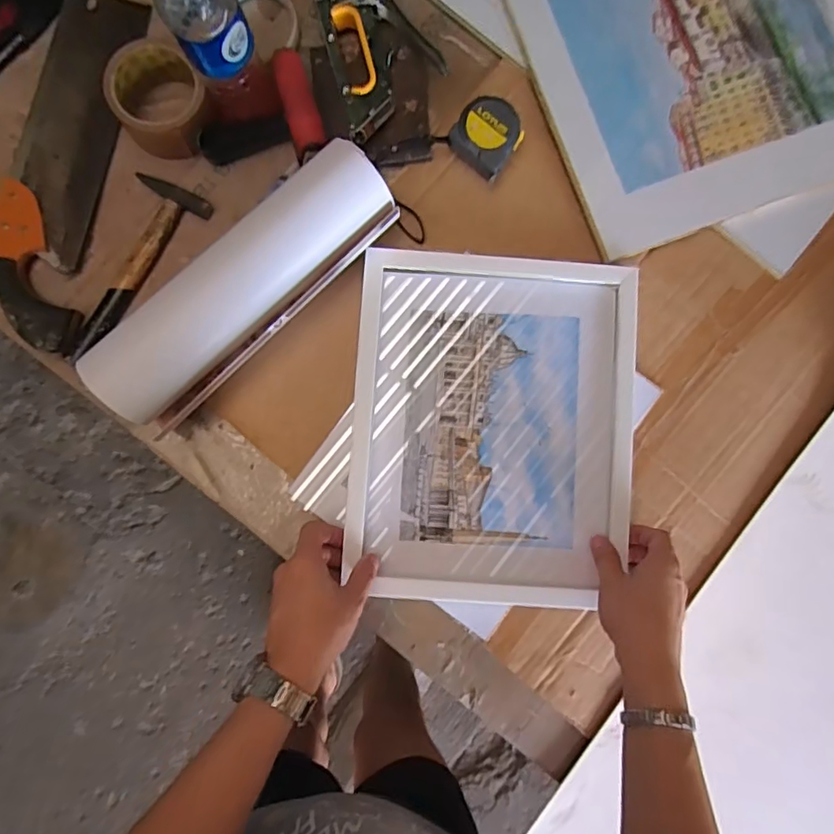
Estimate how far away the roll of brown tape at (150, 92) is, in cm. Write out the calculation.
Endpoints: (156, 38), (157, 157)
Physical span ≈ 11.7 cm
Apparent span = √((157 - 156)² + (157 - 38)²) = 119 px
Focal length ≈ 550 px
Distance = focal length · physical span / apparent span = 550 · 11.7 / 119 = 54.1 cm
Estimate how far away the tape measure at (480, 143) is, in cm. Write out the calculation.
Endpoints: (509, 103), (464, 162)
Physical span ≈ 7.4 cm
Apparent span = √((509 - 464)² + (162 - 103)²) = 74 px
Distance = focal length · physical span / apparent span = 550 · 7.4 / 74 = 55.0 cm
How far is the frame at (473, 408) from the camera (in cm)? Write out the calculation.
Endpoints: (485, 255), (485, 602)
Physical span ≈ 33.4 cm
Apparent span = 602 - 255 = 347 px
Distance = focal length · physical span / apparent span = 550 · 33.4 / 347 = 52.9 cm
